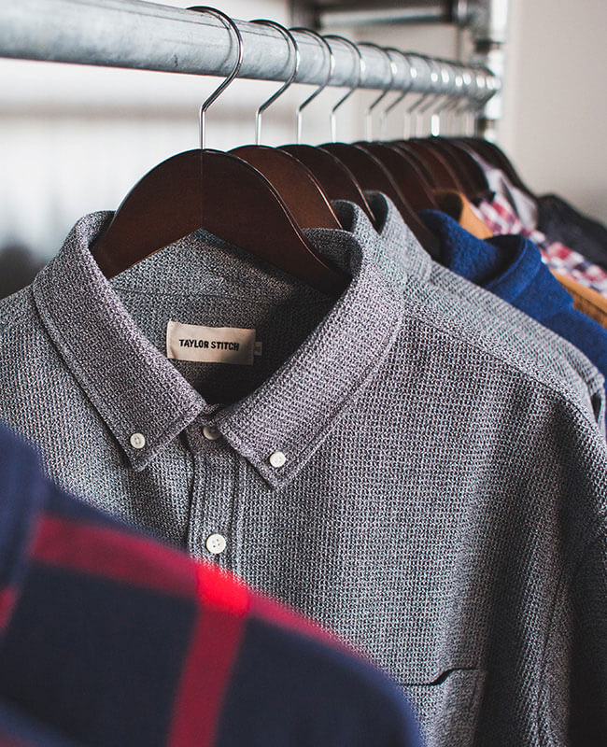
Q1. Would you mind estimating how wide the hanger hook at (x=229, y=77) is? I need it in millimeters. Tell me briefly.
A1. Around 46mm across.

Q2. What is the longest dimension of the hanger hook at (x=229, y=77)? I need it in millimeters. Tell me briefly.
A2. It's about 81mm long.

